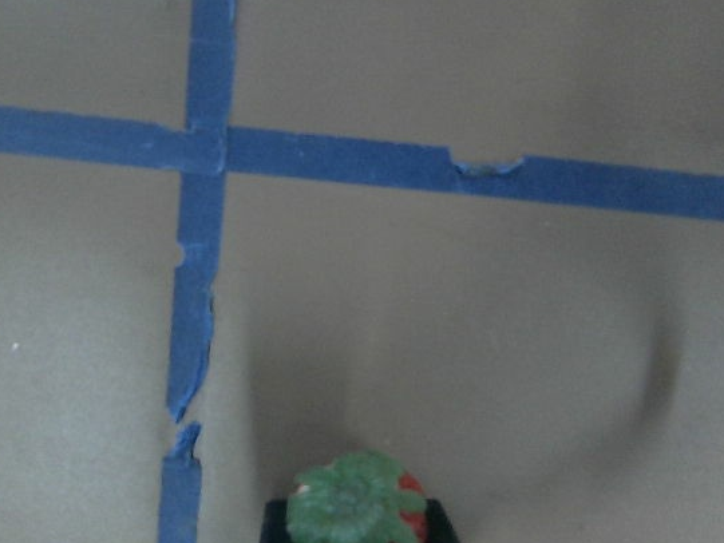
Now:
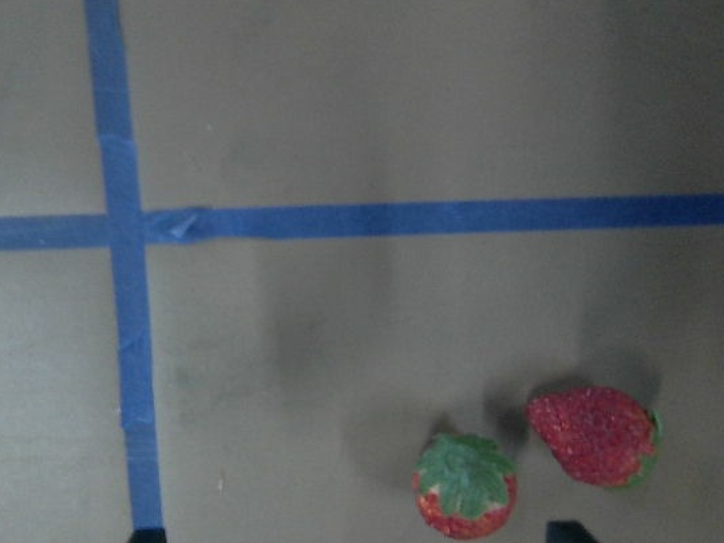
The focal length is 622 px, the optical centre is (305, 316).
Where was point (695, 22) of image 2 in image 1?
out of view
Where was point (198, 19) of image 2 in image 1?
out of view
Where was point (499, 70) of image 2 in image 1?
out of view
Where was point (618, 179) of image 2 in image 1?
out of view
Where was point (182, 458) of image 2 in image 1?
out of view
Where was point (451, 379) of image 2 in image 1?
out of view
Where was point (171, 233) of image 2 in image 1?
out of view
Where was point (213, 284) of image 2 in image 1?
out of view
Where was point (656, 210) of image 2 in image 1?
out of view
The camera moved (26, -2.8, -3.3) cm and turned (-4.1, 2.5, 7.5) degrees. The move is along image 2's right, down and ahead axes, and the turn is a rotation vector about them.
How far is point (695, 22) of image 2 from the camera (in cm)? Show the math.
Match in image 1: out of view, so can't triangulate
Depth ≈ 18.1 cm
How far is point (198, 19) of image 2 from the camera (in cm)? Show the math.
Match in image 1: out of view, so can't triangulate
Depth ≈ 17.1 cm
